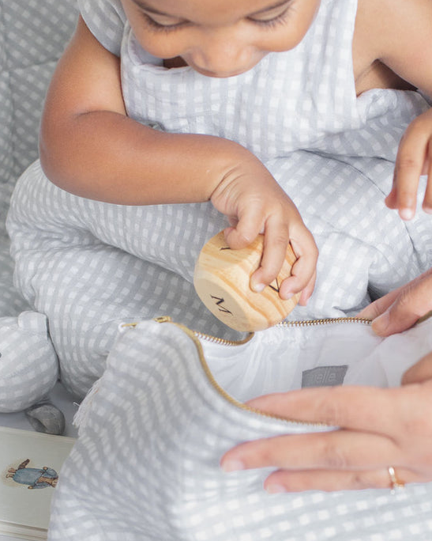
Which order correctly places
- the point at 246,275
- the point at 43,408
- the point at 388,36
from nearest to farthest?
the point at 246,275 → the point at 388,36 → the point at 43,408

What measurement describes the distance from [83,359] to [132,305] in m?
0.09

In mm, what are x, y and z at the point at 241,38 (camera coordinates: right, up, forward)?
(20, 186, 683)

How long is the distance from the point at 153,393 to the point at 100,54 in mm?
427

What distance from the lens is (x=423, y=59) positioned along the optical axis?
890mm

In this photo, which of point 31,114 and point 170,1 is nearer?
point 170,1

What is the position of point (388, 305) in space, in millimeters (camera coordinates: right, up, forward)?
(180, -36, 862)

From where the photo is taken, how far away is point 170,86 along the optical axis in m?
0.90

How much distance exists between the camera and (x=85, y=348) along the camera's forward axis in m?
1.03

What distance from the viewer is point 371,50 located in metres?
0.90

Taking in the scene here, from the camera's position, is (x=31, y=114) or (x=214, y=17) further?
(x=31, y=114)

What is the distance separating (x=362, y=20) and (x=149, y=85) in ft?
0.76

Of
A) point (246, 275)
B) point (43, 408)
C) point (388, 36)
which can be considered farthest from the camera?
point (43, 408)

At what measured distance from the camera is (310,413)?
62 cm

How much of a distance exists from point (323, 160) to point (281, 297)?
0.77ft

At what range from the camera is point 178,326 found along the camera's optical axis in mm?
761

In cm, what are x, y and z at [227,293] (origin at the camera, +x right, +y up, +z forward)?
(1, -2, 75)

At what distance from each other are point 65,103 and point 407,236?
0.41 metres

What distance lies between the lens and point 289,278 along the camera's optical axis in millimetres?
796

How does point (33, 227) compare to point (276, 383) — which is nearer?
point (276, 383)

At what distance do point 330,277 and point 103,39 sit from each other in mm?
363

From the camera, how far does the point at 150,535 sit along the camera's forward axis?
0.74 metres

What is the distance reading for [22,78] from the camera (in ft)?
4.24
